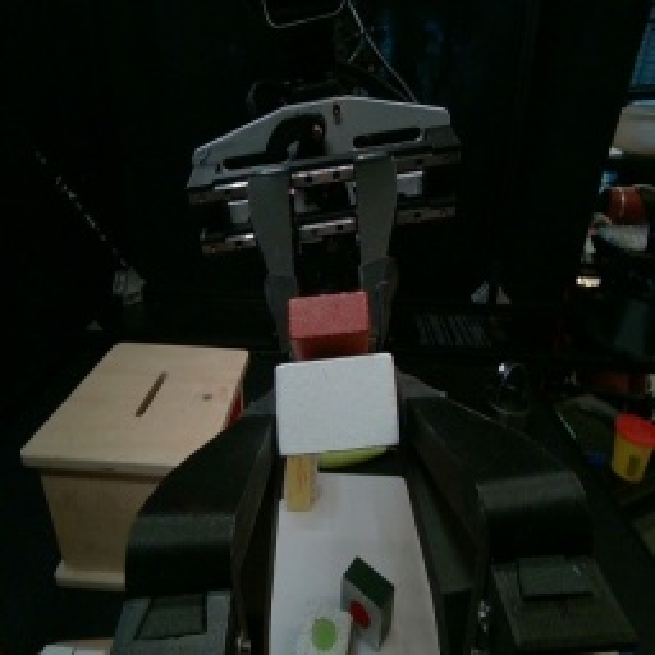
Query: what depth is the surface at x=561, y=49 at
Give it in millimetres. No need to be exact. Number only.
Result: 674
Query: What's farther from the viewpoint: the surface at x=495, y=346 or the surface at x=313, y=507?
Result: surface at x=495, y=346
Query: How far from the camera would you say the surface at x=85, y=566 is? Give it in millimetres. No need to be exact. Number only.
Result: 348
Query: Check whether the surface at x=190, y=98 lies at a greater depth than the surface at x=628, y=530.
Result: yes
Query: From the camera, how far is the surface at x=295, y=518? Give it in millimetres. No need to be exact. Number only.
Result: 406
